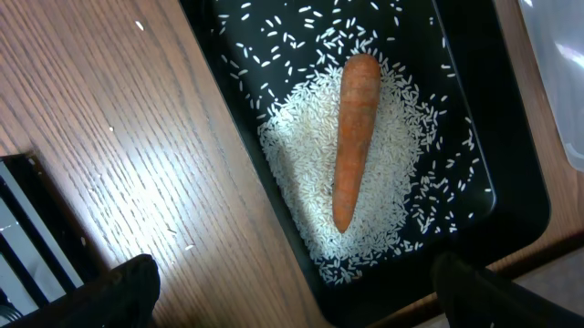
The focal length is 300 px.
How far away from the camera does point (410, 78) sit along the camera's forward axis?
0.230 metres

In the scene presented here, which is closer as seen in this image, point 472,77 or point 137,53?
point 137,53

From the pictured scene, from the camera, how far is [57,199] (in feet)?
0.690

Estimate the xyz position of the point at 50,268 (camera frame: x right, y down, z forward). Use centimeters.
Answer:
(-16.5, 7.0, 19.8)

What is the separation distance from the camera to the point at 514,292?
6.5 centimetres

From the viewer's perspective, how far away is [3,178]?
188mm

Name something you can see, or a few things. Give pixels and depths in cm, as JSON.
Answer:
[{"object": "carrot", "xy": [354, 137], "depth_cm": 20.9}]

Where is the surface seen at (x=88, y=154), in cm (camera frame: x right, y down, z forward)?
(-14.7, -0.7, 21.0)

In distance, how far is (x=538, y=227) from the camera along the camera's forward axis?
22.2 cm

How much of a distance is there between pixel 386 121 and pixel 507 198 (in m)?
0.123

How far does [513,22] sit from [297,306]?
29.5 cm

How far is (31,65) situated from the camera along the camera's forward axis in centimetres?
19.8

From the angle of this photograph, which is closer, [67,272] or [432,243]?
[67,272]

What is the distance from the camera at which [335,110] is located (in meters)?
0.225

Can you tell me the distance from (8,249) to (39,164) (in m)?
0.058

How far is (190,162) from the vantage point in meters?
0.220

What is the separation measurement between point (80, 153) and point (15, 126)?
45 mm
